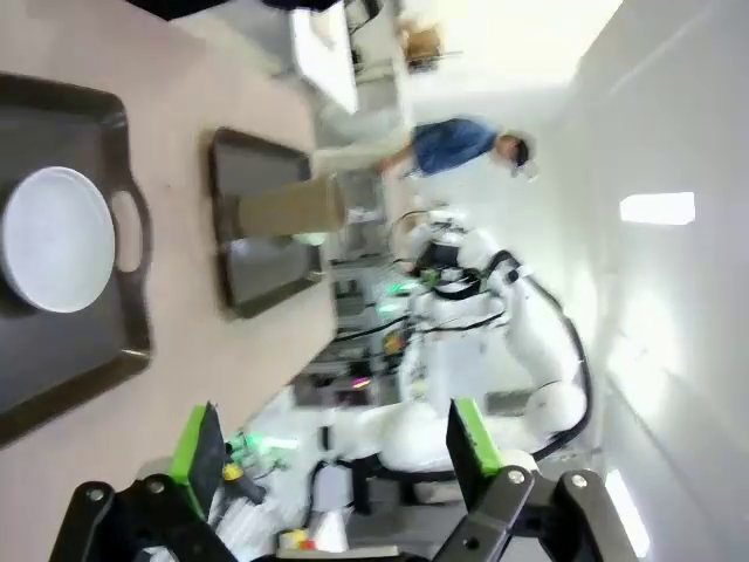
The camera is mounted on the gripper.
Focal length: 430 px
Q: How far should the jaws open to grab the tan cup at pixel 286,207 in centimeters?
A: approx. 7.7 centimeters
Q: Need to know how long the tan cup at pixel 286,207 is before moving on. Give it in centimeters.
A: approx. 17.0 centimeters
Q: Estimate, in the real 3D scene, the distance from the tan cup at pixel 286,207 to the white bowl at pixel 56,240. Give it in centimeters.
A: approx. 34.8 centimeters
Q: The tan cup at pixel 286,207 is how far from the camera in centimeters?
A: approx. 59.8 centimeters
